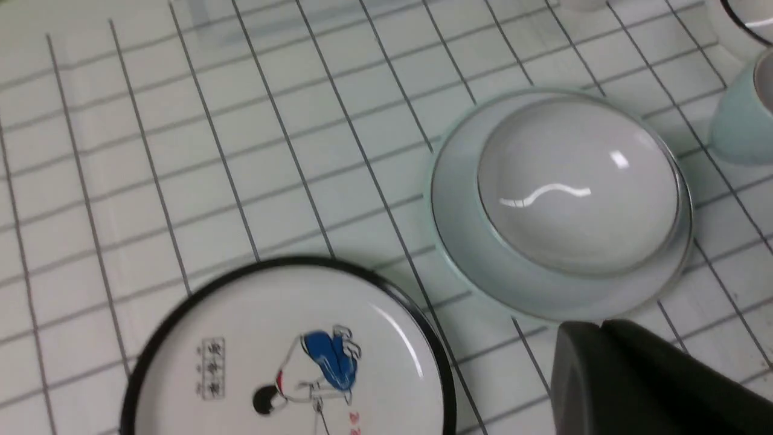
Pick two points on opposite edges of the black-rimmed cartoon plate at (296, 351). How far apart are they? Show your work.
True span ≈ 17.3 cm
Edges: (146, 345), (441, 345)
Span in pixels = 441 − 146 = 295 px
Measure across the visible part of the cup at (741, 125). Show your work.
True span ≈ 6.9 cm
Edges: (741, 72), (741, 164)
Span in pixels = 164 − 72 = 92 px
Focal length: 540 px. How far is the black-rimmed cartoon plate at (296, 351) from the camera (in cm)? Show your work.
Distance = focal length × true span / span in pixels = 540 × 17.3 / 295 = 31.7 cm
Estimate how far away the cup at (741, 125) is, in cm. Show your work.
Distance = focal length × true span / span in pixels = 540 × 6.9 / 92 = 40.5 cm
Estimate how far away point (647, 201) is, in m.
0.35
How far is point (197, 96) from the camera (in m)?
0.41
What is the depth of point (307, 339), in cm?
34.1
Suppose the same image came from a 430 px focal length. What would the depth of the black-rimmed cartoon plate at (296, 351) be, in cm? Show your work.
Distance = focal length × true span / span in pixels = 430 × 17.3 / 295 = 25.2 cm
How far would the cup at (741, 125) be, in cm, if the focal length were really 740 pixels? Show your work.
Distance = focal length × true span / span in pixels = 740 × 6.9 / 92 = 55.5 cm
